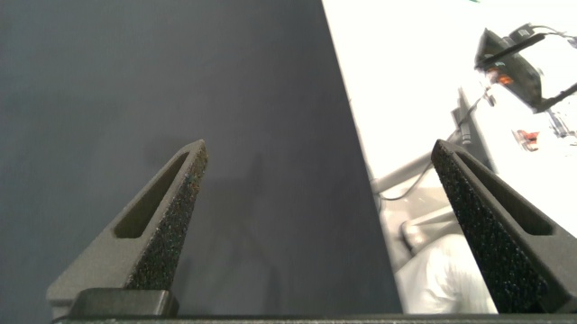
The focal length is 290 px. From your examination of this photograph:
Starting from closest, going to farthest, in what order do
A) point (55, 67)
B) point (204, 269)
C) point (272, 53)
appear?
point (204, 269), point (55, 67), point (272, 53)

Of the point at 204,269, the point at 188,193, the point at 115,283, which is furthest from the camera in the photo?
the point at 204,269

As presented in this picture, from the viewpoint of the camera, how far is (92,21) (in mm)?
392

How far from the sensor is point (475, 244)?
0.313 feet

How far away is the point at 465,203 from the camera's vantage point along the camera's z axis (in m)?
0.100

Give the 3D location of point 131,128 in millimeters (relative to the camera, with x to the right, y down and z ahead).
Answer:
(-196, -42, 354)

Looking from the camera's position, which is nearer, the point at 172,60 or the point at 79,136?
the point at 79,136

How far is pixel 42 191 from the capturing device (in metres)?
0.297

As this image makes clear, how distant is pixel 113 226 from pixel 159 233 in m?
0.013

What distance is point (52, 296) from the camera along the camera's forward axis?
6.5 centimetres

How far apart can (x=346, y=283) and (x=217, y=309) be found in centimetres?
16.1

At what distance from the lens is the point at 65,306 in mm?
65

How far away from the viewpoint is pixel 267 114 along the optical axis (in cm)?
43.1

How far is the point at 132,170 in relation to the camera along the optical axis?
336mm

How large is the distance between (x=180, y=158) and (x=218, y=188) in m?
0.261

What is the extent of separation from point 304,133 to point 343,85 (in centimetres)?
13.5

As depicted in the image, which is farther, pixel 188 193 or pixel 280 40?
pixel 280 40

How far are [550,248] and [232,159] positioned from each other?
34.5 cm

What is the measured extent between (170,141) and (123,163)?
0.059 meters

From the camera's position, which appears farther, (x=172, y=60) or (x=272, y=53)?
(x=272, y=53)

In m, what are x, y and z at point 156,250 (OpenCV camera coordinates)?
(-0.037, 0.024, 0.079)

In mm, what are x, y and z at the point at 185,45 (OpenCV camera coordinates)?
(-158, -173, 430)

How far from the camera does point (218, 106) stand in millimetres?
409
